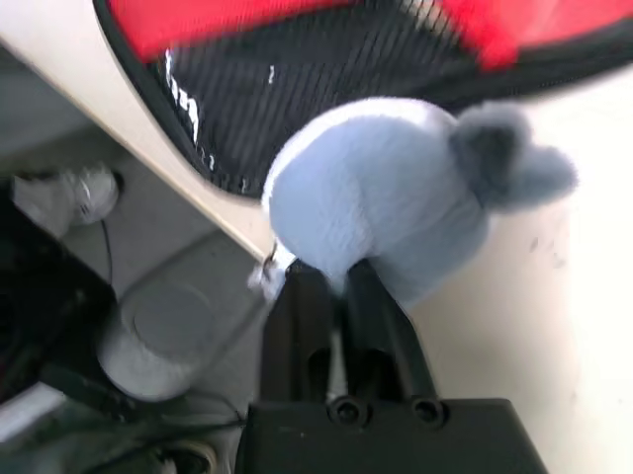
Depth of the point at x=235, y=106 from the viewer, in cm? Approx. 19.7 centimeters
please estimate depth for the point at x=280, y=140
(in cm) Approx. 20.0 centimeters
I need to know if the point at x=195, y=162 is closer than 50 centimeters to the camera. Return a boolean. True
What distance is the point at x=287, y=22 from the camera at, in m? Approx. 0.187 meters
